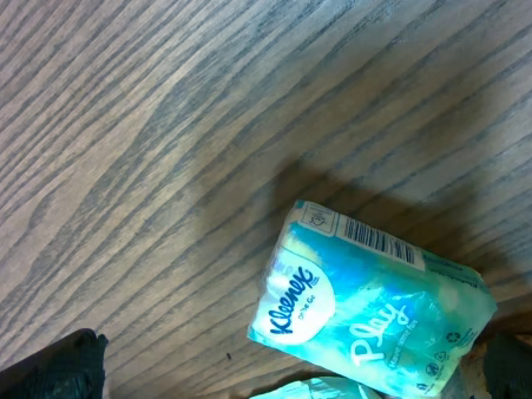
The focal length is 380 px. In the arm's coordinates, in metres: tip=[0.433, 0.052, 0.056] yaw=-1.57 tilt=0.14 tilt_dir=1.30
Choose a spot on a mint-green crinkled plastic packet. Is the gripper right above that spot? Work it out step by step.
Mint-green crinkled plastic packet: at (373, 308)
Where the gripper would land: (317, 277)
Offset right in the image ≈ 0.019 m
Offset up in the image ≈ -0.010 m
Image right, in the arm's axes = (cos(yaw), sin(yaw)) = (cos(-1.57), sin(-1.57)) = (0.001, -1.000)
Image up, in the arm's axes = (-sin(yaw), cos(yaw)) = (1.000, 0.001)
Move = offset right · image right + offset up · image up = 0.019 · (0.001, -1.000) + (-0.010) · (1.000, 0.001) = (-0.010, -0.019) m
Target = tip + move = (0.433, 0.052) + (-0.010, -0.019) = (0.423, 0.033) m
Distance to move = √((-0.010)² + (-0.019)²) = 0.021 m
Lined up (within 0.02 m)? 0.021 ≥ 0.02, so no
